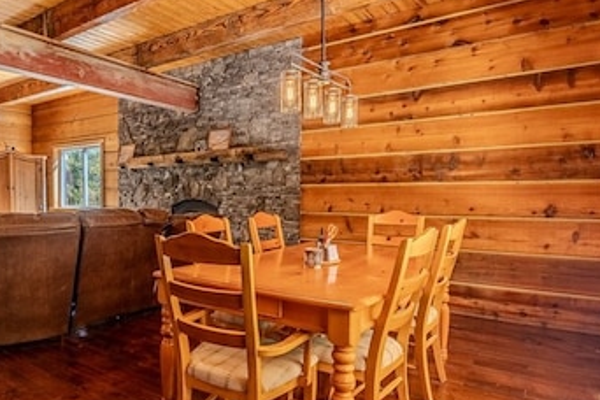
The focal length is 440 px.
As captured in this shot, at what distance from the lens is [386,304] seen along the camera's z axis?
1.78m

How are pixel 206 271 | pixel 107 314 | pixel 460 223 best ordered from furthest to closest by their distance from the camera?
pixel 107 314
pixel 460 223
pixel 206 271

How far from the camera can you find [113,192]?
6704 millimetres

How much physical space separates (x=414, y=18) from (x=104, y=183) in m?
4.99

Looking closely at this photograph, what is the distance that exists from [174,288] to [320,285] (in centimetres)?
63

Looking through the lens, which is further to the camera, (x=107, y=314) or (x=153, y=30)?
(x=153, y=30)

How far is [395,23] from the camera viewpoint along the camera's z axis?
4593 mm

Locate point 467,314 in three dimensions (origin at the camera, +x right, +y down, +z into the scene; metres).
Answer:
(1.42, 1.03, 4.37)

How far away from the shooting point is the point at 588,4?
13.0 feet

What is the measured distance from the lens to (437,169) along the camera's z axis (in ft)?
14.6

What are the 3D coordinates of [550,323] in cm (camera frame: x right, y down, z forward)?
(192, 100, 408)

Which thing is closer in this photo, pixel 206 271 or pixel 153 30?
pixel 206 271

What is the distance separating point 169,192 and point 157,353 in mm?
3414

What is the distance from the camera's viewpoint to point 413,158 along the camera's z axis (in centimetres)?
454

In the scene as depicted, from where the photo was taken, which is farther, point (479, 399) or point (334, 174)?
point (334, 174)

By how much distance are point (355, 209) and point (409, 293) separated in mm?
2832

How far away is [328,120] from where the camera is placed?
2.56m

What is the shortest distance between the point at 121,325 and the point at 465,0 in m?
4.11

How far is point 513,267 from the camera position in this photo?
13.9 ft

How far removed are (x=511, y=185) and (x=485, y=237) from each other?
49 cm

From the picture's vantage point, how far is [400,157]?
15.0 ft

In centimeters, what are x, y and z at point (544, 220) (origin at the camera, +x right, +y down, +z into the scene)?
(190, 17, 413)

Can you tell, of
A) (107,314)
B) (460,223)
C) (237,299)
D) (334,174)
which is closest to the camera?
(237,299)
